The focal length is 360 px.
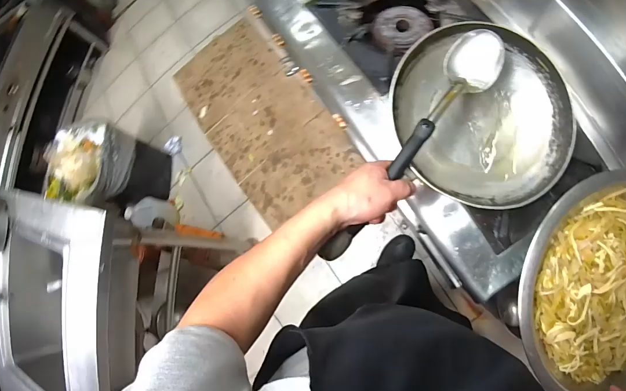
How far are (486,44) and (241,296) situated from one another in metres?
0.456

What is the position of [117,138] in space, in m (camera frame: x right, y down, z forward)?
(-0.767, -0.241, 1.230)

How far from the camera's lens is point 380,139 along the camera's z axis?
640 mm

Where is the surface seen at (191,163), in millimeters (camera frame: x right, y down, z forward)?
(-567, -159, 1595)

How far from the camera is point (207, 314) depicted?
34.1cm

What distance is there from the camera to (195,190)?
5.236 feet

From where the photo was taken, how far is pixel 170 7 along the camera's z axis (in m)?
1.766

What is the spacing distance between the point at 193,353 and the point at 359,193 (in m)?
0.253

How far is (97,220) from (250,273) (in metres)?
0.466

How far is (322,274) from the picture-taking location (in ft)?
4.544

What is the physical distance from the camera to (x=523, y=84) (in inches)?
19.20

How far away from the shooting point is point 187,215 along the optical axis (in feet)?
5.129

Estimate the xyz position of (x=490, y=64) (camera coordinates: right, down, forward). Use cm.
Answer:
(24.2, -19.9, 44.3)

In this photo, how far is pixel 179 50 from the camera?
1.697m

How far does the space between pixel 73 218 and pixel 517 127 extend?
0.882m

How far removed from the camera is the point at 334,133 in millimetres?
1474

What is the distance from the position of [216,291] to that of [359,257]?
1032 mm
